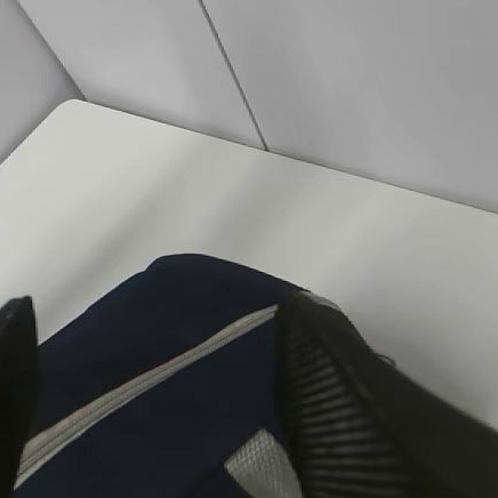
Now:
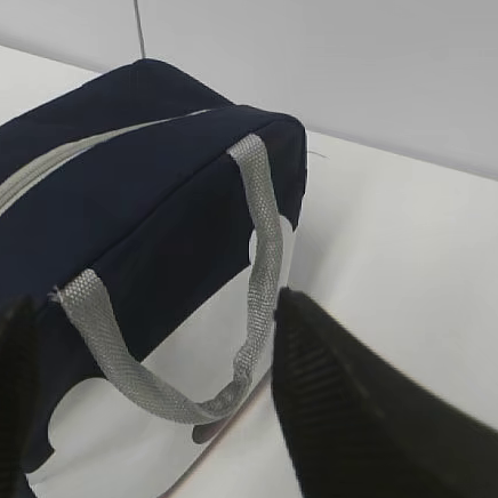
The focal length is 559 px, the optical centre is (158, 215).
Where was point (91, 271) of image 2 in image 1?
out of view
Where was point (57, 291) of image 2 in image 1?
out of view
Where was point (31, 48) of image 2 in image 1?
[152, 104]
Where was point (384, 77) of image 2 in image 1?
out of view
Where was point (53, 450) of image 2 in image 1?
out of view
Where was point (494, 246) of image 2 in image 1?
out of view
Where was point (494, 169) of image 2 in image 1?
out of view
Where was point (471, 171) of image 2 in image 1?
out of view
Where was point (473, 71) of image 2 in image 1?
out of view
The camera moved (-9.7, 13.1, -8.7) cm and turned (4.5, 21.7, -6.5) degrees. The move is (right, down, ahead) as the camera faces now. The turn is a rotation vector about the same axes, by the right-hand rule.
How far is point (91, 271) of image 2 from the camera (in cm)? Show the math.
Same point in image 1: out of view, so can't triangulate
Depth: about 22.8 cm
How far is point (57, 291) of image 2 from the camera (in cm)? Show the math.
Same point in image 1: out of view, so can't triangulate
Depth: about 22.0 cm
